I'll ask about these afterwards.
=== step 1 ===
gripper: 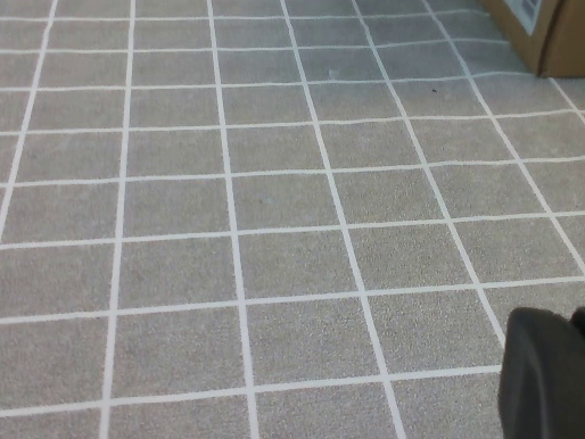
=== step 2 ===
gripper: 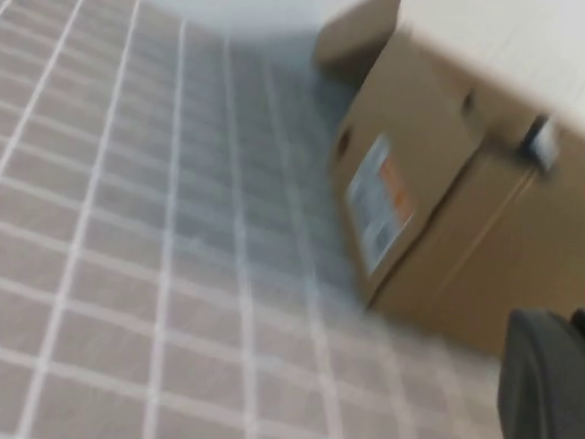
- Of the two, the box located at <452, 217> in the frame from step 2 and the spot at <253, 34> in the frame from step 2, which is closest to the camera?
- the box located at <452, 217> in the frame from step 2
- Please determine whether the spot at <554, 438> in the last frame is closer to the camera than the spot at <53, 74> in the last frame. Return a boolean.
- true
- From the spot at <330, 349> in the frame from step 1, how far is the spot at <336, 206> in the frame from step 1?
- 8.0 cm
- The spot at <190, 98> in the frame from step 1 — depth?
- 37.3 cm
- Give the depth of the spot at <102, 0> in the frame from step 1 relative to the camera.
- 45.1 cm
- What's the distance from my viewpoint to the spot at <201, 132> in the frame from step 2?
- 53.5 cm
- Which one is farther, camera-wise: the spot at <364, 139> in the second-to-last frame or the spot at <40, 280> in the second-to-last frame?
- the spot at <364, 139> in the second-to-last frame
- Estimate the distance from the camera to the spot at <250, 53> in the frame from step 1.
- 41.0 cm
